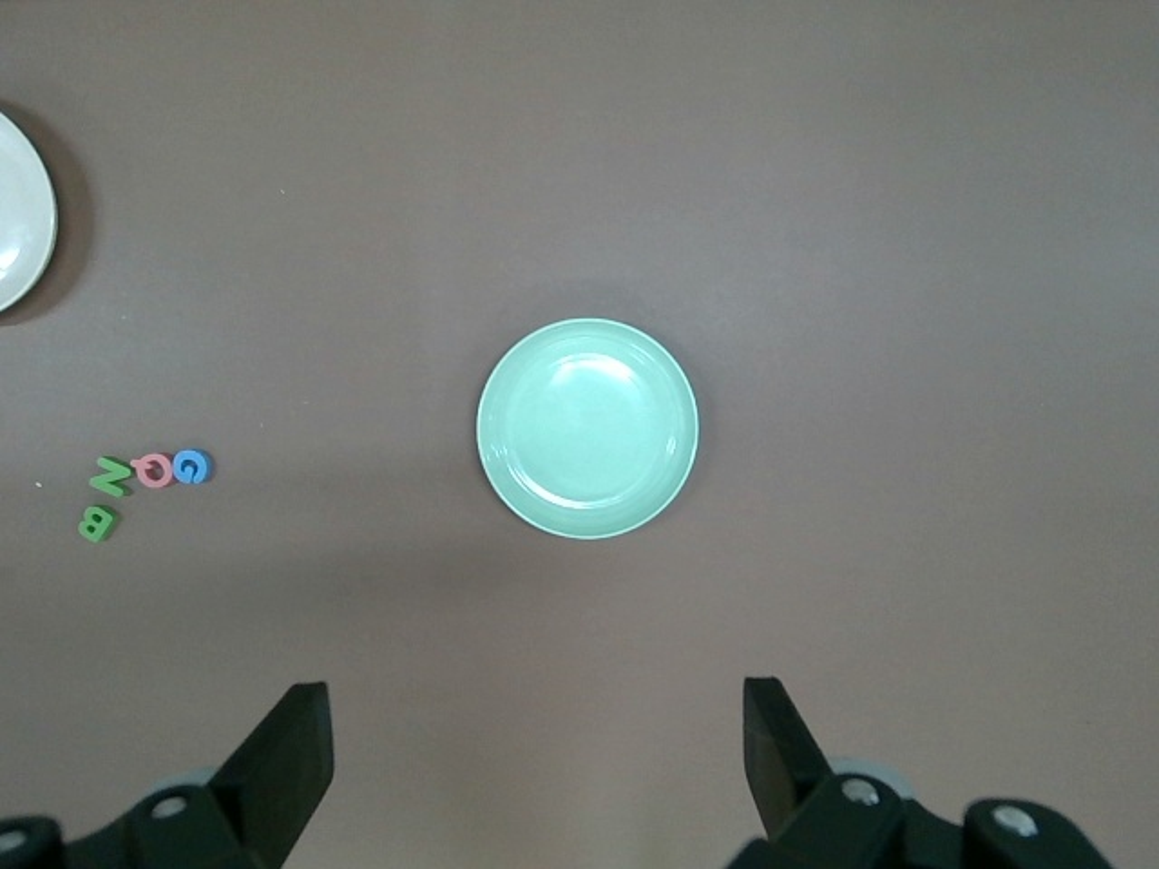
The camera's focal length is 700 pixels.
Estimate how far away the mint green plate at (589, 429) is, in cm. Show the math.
Real size ≈ 19.8 cm
Edge pixels: (477, 429), (698, 429)
Size in the image = 698 - 477 = 221 px
Distance = focal length × real size / size in the image = 700 × 19.8 / 221 = 62.7 cm
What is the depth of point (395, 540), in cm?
65.8
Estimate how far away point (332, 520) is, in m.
0.654
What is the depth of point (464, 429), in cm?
64.9
